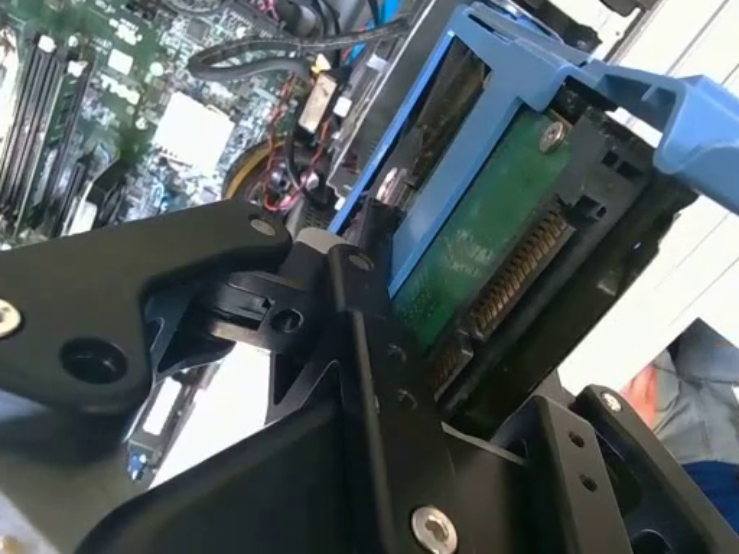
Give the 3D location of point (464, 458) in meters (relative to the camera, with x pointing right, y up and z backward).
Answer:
(0.015, -0.030, -0.093)

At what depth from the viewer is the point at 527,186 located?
10.6 centimetres

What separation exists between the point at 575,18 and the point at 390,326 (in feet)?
0.61

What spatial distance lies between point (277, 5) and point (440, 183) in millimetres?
290

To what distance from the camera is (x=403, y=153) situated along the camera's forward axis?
180 millimetres

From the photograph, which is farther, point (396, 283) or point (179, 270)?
point (396, 283)

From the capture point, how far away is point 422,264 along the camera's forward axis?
0.13m

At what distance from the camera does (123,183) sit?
424 mm

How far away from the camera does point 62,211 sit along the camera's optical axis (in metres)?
0.43

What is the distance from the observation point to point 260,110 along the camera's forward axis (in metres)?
0.40

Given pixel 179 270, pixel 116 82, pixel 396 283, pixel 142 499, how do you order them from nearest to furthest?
pixel 142 499, pixel 179 270, pixel 396 283, pixel 116 82

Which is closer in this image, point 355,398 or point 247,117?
point 355,398

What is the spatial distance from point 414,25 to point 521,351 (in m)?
0.19

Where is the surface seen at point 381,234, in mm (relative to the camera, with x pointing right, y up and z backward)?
(3, 11, -143)

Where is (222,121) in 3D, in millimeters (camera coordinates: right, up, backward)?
(-102, 108, -401)

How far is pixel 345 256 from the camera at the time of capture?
0.12 metres

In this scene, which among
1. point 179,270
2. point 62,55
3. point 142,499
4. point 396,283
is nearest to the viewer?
point 142,499

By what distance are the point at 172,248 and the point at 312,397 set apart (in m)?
0.03

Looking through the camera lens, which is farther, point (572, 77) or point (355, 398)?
point (572, 77)

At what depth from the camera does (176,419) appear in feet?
1.46

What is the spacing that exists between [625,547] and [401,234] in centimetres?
8.3

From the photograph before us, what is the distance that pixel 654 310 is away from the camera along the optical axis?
493 millimetres

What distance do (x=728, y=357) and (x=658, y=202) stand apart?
28.35 inches
